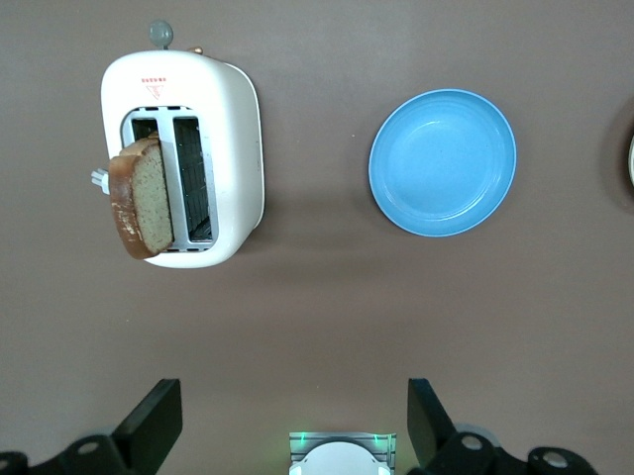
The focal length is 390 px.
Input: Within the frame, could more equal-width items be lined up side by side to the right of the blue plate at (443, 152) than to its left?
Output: no
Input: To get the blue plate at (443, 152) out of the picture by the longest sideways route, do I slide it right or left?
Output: left
